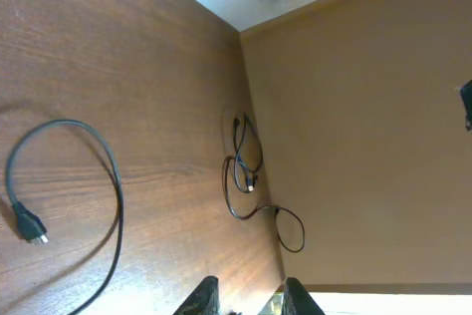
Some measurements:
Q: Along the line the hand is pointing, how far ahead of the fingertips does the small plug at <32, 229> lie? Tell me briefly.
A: Still 22.5 centimeters.
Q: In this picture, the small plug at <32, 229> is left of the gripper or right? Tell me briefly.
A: Confirmed: left.
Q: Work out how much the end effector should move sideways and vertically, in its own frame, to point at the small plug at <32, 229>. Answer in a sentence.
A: Shift 25.1 centimeters to the left and 13.5 centimeters down.
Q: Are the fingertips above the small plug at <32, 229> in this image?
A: No.
